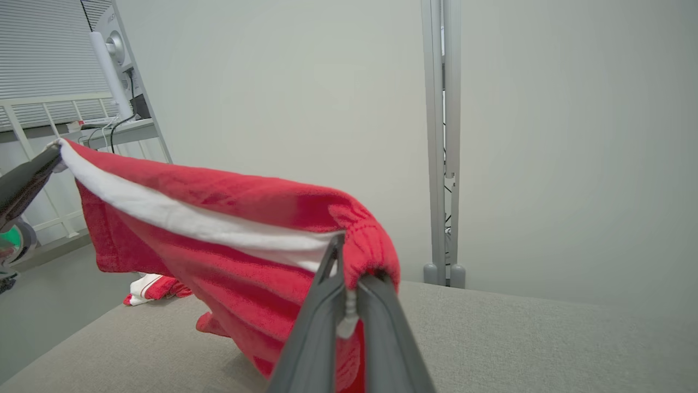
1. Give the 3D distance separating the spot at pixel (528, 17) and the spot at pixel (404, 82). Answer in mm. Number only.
249
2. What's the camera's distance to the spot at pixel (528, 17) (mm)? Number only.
478
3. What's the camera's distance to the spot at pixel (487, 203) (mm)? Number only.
631
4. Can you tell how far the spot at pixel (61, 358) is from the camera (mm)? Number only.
446
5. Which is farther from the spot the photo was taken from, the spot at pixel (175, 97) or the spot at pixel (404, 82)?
spot at pixel (175, 97)
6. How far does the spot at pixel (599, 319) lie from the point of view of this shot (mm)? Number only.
379
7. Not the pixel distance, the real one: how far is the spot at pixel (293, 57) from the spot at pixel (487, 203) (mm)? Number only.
608
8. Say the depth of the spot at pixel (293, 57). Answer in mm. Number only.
695
